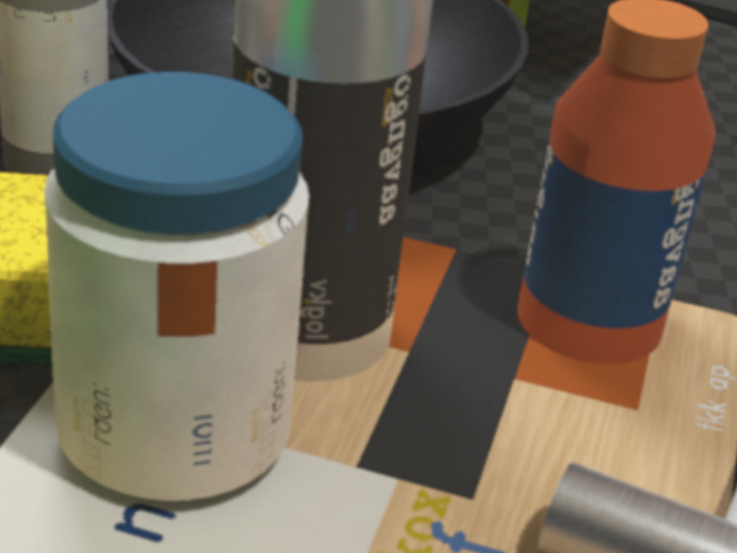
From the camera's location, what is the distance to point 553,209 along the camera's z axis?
0.442m

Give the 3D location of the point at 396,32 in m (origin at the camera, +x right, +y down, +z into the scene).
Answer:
(0.008, -0.068, 0.376)

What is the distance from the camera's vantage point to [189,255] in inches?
13.15

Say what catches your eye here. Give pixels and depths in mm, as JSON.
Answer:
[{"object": "bottle", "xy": [619, 189], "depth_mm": 423}, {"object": "jar", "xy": [175, 282], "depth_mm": 337}]

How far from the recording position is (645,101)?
414mm

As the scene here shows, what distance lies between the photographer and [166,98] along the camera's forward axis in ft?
1.187

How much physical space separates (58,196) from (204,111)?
0.045m

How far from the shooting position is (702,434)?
0.435 metres

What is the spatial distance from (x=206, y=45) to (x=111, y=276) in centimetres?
29.1

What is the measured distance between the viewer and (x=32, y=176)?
45.9 centimetres

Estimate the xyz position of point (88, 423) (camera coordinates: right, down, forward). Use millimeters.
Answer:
(-78, 41, 371)

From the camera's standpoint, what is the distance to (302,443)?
16.24 inches

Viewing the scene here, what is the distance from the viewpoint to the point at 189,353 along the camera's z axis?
1.147ft
